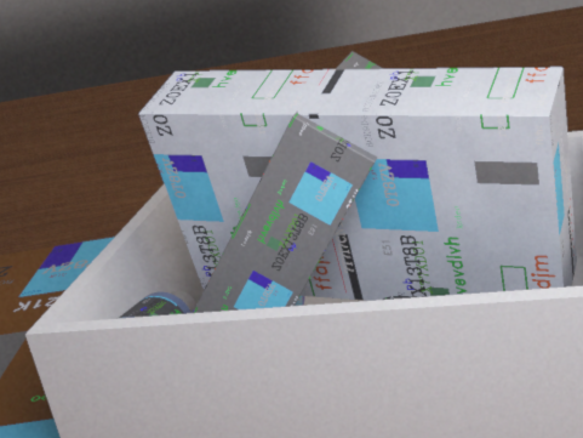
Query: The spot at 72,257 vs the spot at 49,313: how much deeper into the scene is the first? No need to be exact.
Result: Roughly 420 millimetres
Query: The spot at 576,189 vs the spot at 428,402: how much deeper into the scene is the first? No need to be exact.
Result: Roughly 214 millimetres
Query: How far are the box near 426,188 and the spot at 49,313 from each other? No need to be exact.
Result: Roughly 285 millimetres
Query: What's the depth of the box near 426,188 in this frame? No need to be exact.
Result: Roughly 659 millimetres
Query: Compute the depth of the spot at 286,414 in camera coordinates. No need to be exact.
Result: Roughly 677 millimetres
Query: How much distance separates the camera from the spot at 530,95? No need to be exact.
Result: Roughly 612 millimetres
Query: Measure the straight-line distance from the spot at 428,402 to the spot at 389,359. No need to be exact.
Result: Roughly 40 millimetres
